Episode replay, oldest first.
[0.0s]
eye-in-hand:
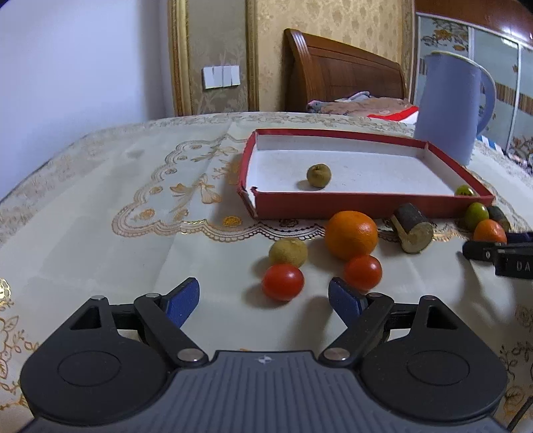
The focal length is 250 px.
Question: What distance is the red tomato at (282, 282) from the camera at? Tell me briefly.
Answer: 15.5 cm or so.

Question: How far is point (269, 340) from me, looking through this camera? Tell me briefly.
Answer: It's about 13.9 cm away.

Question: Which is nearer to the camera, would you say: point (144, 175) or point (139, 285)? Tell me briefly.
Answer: That's point (139, 285).

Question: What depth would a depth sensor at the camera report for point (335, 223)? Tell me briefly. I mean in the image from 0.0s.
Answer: It's 18.7 cm away.

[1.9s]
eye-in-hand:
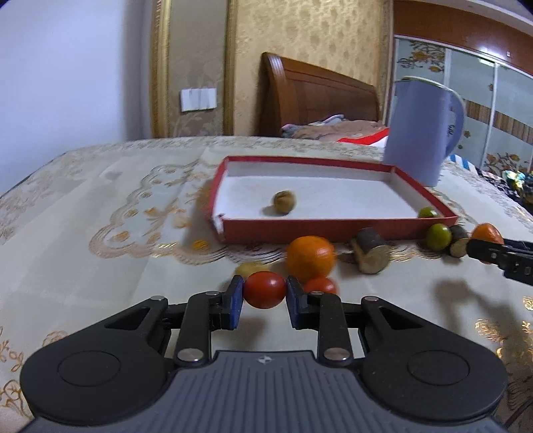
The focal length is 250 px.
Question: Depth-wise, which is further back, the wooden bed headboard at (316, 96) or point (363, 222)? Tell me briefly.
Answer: The wooden bed headboard at (316, 96) is the more distant one.

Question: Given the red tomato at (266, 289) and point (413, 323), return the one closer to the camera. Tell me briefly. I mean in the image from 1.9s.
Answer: That's point (413, 323).

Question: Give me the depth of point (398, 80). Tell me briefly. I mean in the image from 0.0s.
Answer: Somewhere near 198.5 cm.

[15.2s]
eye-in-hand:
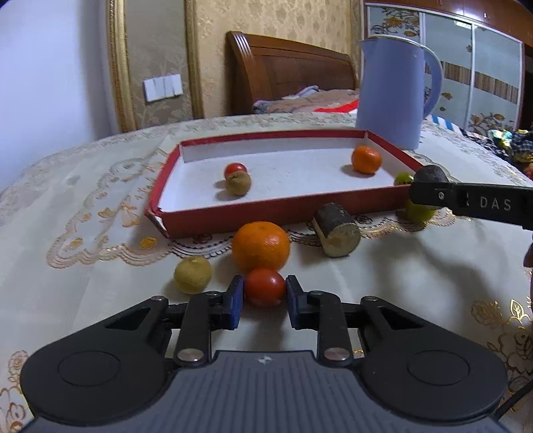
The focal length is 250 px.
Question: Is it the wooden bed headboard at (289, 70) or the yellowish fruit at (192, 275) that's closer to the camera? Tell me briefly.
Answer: Pretty sure it's the yellowish fruit.

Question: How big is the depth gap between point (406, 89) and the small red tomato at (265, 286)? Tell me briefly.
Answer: By about 23.4 cm.

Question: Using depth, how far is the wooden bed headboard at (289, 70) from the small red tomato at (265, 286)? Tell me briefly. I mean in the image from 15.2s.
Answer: 160.1 cm

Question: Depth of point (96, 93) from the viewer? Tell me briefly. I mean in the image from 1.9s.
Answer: The camera is 67.7 cm from point (96, 93).

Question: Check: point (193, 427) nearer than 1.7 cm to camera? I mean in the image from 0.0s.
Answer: No

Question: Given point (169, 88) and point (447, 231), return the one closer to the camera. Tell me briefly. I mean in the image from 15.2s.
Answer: That would be point (447, 231).

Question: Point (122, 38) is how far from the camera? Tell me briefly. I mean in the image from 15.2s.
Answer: Its depth is about 60.0 cm.

